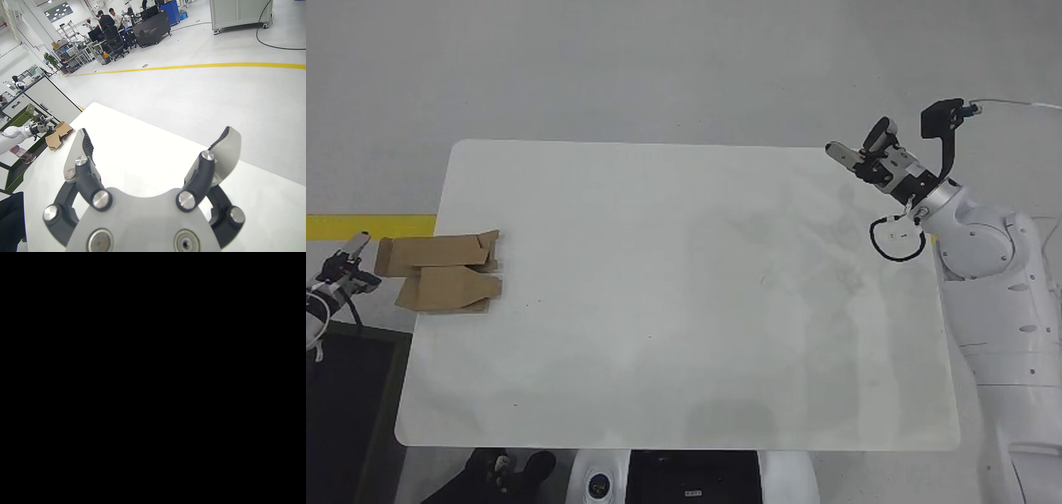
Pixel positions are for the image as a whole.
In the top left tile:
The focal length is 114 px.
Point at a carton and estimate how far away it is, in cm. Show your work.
Location: (58, 135)
Opposite edges: (48, 146), (68, 124)
Size in the image = √((68 - 48)² + (146 - 124)²) = 30 px
True size ≈ 14.8 cm
Depth = focal length × true size / size in the image = 114 × 14.8 / 30 = 56.2 cm
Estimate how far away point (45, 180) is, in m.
0.471
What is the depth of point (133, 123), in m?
0.477
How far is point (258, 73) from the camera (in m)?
1.154
